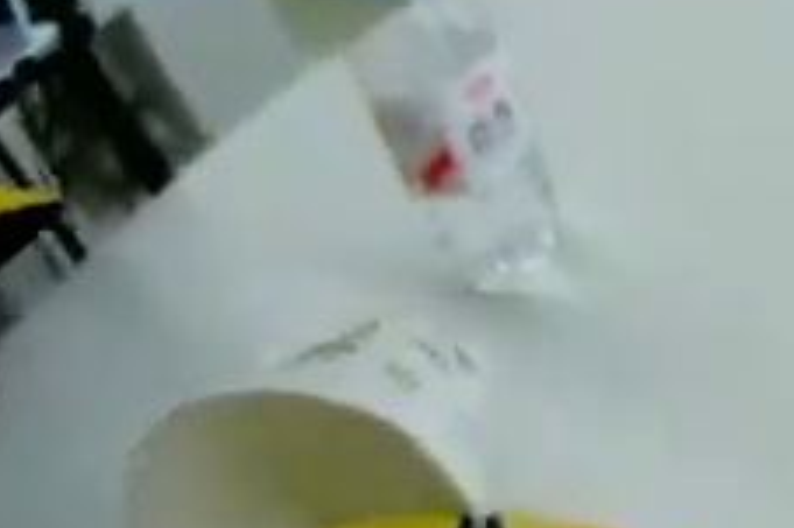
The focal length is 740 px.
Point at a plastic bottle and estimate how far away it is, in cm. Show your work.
Location: (435, 71)
Edges: (376, 114), (505, 61)
Size in the image = √((505 - 376)² + (114 - 61)²) = 139 px
True size ≈ 5.4 cm
Depth = focal length × true size / size in the image = 740 × 5.4 / 139 = 28.7 cm
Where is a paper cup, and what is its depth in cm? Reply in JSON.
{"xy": [246, 473], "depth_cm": 12.0}
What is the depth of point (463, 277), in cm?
34.8
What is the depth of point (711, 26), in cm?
46.1
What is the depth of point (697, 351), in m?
0.276
